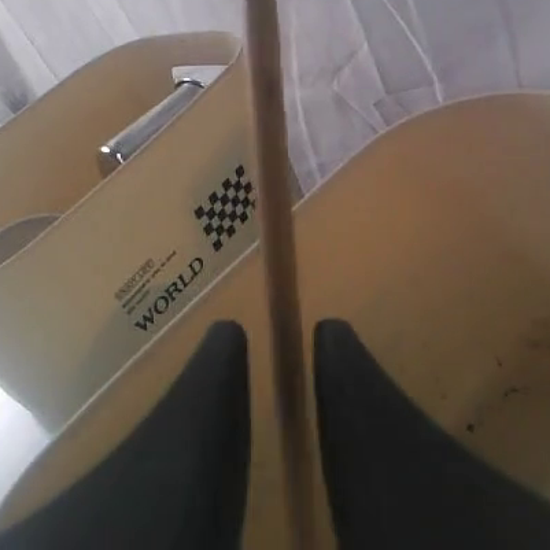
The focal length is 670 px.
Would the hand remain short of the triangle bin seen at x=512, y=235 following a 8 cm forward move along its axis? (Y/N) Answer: Y.
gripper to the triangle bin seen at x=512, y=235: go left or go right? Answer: right
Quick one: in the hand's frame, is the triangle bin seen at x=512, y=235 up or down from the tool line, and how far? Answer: Down 6.4 cm.
